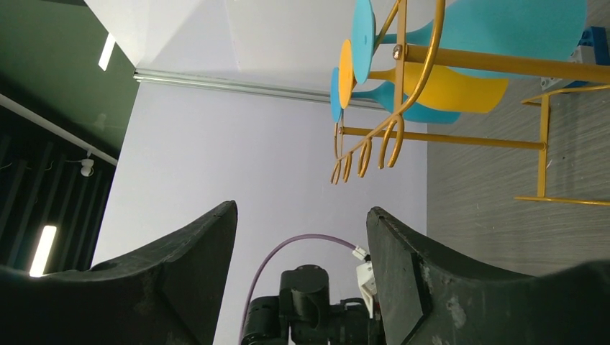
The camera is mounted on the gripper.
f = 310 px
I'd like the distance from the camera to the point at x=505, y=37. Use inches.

Close to 9.6 inches.

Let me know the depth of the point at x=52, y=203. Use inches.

The point at x=52, y=203 sits about 82.2 inches away.

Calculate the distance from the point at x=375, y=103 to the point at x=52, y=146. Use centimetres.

About 214.3 centimetres, straight-line.

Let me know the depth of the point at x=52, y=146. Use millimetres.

Maybe 2022 millimetres.

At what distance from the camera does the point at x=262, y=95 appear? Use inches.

Depth: 40.1 inches.

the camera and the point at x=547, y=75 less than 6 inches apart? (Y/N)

N

